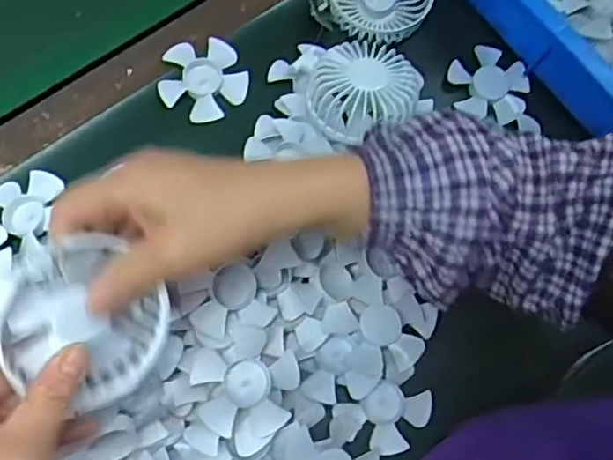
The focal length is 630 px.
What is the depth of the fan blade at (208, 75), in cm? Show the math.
Opposite edges: (157, 84), (249, 84)
True span ≈ 7.5 cm
Apparent span = 249 - 157 = 92 px
Depth = focal length * true span / apparent span = 630 * 7.5 / 92 = 51.4 cm
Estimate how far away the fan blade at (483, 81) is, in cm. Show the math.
Opposite edges: (448, 66), (528, 92)
True span ≈ 7.1 cm
Apparent span = sqrt((528 - 448)^2 + (92 - 66)^2) = 84 px
Depth = focal length * true span / apparent span = 630 * 7.1 / 84 = 53.2 cm
